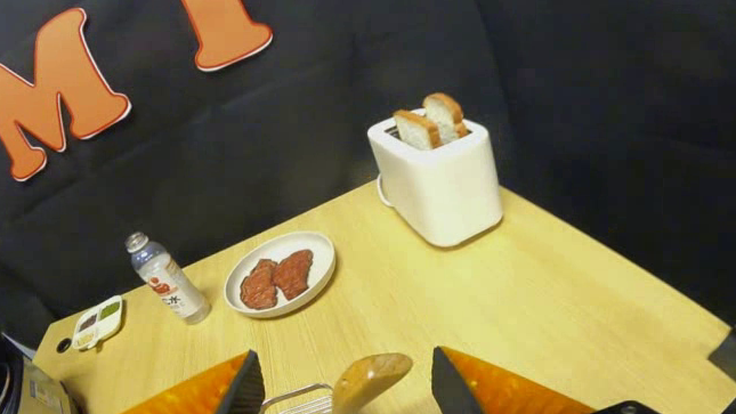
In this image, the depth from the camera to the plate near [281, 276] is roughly 22.5 in.
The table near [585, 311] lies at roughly 13.2 in from the camera.
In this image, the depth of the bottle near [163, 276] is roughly 19.6 in.
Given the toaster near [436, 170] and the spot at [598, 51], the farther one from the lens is the spot at [598, 51].
